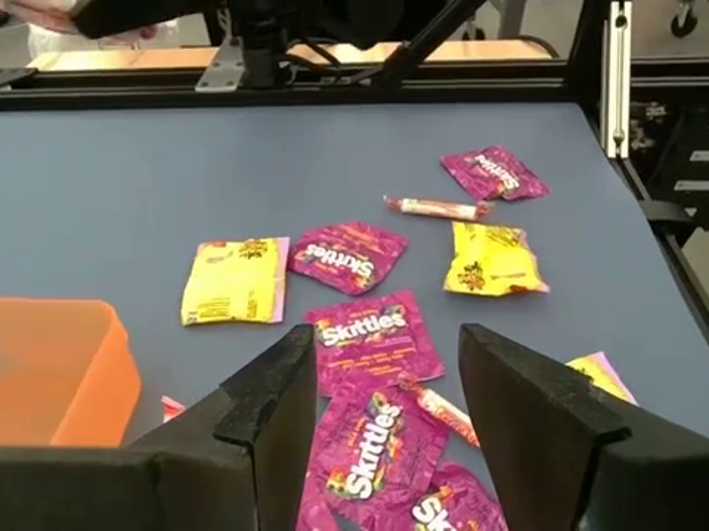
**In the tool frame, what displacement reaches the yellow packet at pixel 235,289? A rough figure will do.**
left by 9 cm; down by 8 cm; forward by 23 cm

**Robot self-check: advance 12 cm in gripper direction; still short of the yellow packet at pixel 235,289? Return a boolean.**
true

